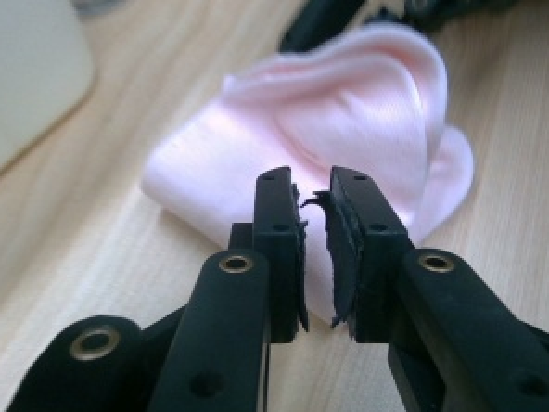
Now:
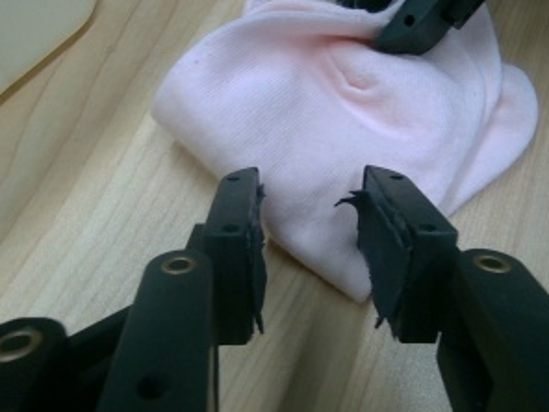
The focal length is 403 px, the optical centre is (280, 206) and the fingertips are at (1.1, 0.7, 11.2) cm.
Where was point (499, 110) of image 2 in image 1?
[439, 165]
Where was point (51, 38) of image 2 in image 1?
[54, 111]
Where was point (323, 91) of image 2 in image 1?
[288, 153]
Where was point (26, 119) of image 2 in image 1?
[32, 183]
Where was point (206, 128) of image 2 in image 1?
[189, 195]
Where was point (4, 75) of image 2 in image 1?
[13, 145]
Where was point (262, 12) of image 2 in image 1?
[241, 83]
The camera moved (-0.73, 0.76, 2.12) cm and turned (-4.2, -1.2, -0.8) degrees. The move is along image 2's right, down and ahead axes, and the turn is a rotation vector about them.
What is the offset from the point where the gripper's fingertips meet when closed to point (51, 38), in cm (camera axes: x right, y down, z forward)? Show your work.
Same point in image 1: (54, 111)
Lens distortion: small
With the camera's turn undone = (54, 111) rotated by (4.2, 1.2, 0.8) degrees = (62, 77)
Shift in y = 77 - 38 = 39 px
Pixels from centre = 77 - 206 = -129 px
Depth = (focal length * move down - pixels from centre * move ahead) / shift = (403 * 0.76 - (-129) * 2.12) / 39 = (306.28 - (-273.48)) / 39 = 579.76 / 39 = 14.9 cm
Right of the camera: about -8.6 cm
Down from the camera: about -6.3 cm
Offset = (right, down, depth) - fingertips = (-8.6, -6.3, 14.9) - (1.1, 0.7, 11.2) = (-9.7, -7.0, 3.7) cm
Is that point where the fingertips would close? no
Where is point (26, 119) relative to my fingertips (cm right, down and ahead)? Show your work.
Same point in image 1: (32, 183)
Lens distortion: small
With the camera's turn undone = (32, 183) rotated by (4.2, 1.2, 0.8) degrees = (42, 150)
Shift in y = 150 - 119 = 31 px
Pixels from centre = 150 - 206 = -56 px
Depth = (focal length * move down - pixels from centre * move ahead) / shift = (403 * 0.76 - (-56) * 2.12) / 31 = (306.28 - (-118.72)) / 31 = 425 / 31 = 13.7 cm
Right of the camera = (x - centre x) * depth / focal length = (26 - 280) * 13.7 / 403 = -8.6 cm
Down from the camera = (y - centre y) * depth / focal length = (119 - 206) * 13.7 / 403 = -3.0 cm
Offset = (right, down, depth) - fingertips = (-8.6, -3.0, 13.7) - (1.1, 0.7, 11.2) = (-9.7, -3.7, 2.5) cm
Is that point where the fingertips would close? no
